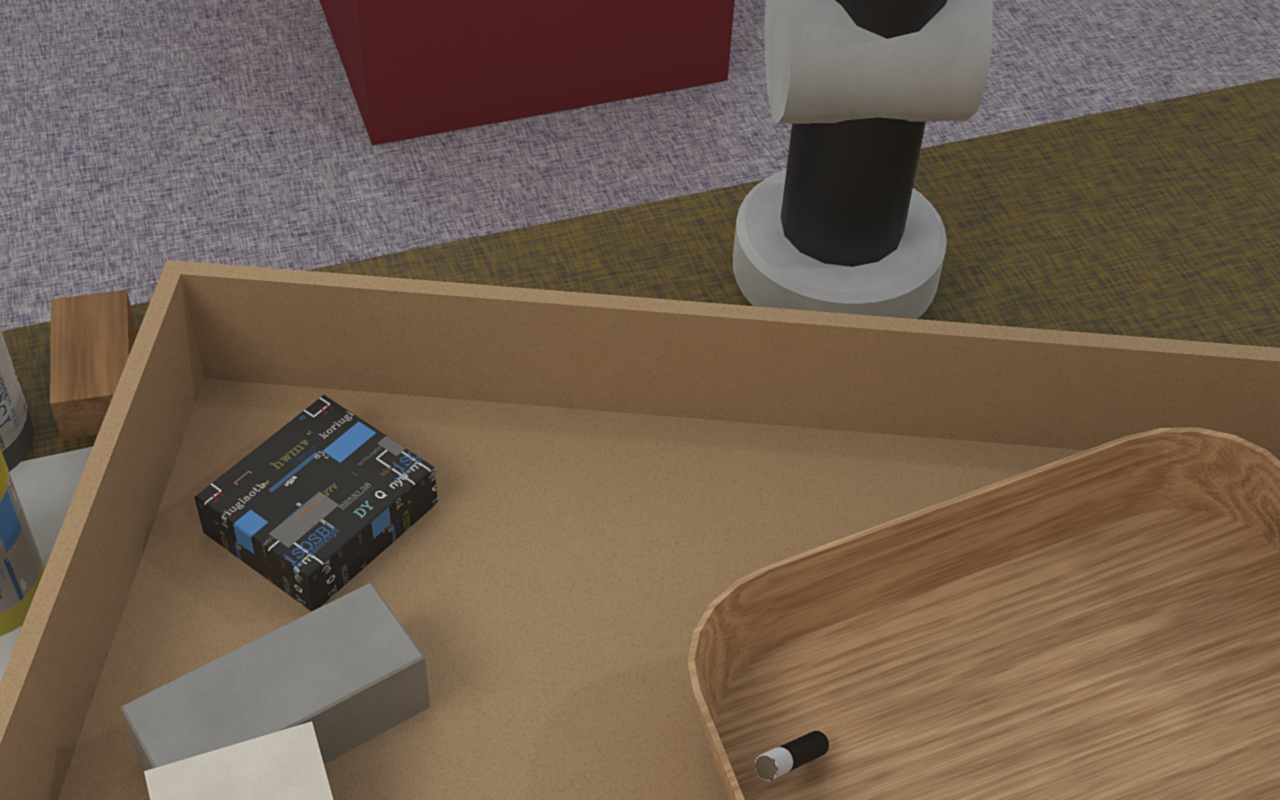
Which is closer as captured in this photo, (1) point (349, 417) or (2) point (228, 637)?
(2) point (228, 637)

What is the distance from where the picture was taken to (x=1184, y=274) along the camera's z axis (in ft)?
3.062

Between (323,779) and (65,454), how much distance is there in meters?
0.254

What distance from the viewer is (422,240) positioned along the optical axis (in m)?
1.922

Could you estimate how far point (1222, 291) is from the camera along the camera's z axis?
0.925m

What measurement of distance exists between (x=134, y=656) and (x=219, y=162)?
1.351m

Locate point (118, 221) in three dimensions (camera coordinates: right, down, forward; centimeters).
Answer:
(-59.2, -20.3, 192.7)

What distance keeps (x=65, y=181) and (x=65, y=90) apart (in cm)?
17.5

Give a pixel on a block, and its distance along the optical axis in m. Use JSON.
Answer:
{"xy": [291, 685], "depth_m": 0.686}

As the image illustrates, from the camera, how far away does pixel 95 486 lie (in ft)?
2.332

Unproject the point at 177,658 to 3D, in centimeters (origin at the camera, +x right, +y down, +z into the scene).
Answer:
(-20.2, 11.3, 74.0)

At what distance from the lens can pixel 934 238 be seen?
89.4cm

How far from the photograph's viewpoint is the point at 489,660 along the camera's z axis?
0.744 metres

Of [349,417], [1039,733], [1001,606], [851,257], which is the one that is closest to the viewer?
[1039,733]

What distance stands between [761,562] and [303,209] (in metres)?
1.281

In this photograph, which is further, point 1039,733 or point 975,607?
point 975,607

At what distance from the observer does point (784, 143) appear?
6.763 ft

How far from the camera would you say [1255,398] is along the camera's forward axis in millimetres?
803
